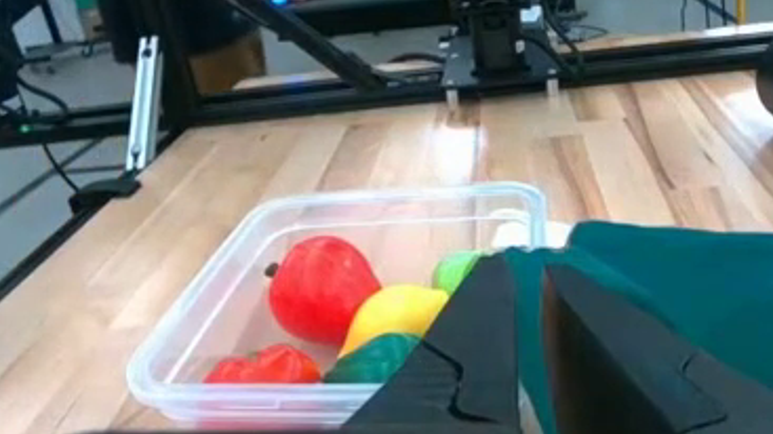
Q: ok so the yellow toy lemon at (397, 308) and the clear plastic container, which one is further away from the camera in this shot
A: clear plastic container
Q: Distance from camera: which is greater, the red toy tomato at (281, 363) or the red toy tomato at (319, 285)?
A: red toy tomato at (319, 285)
